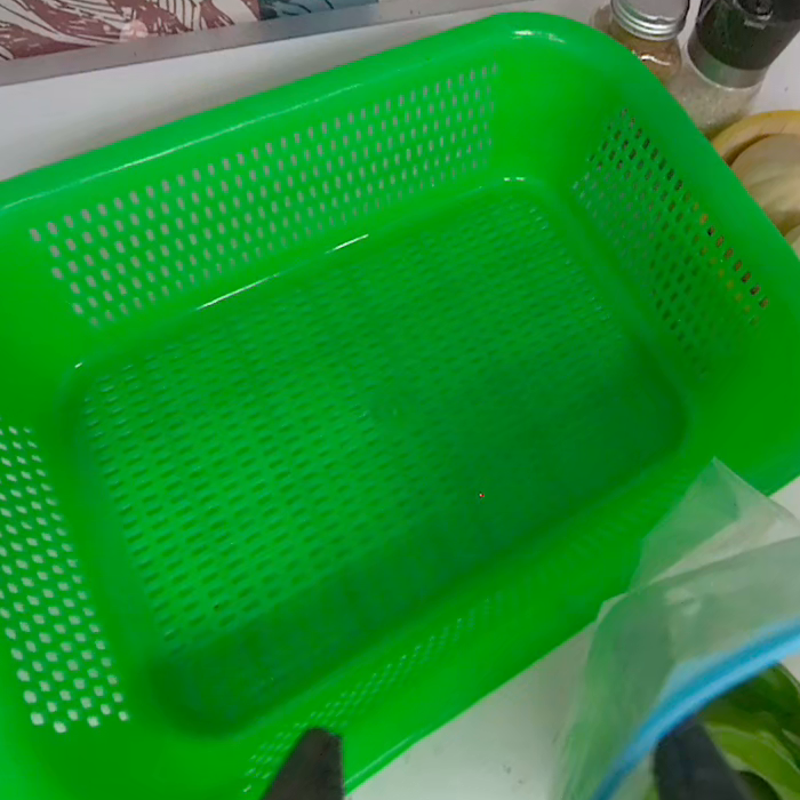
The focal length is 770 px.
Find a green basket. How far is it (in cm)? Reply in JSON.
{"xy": [306, 375], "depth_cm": 41.2}
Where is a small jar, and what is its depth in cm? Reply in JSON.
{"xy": [642, 13], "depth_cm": 41.4}
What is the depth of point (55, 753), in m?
0.257
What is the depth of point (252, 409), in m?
0.400
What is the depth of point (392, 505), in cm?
39.0
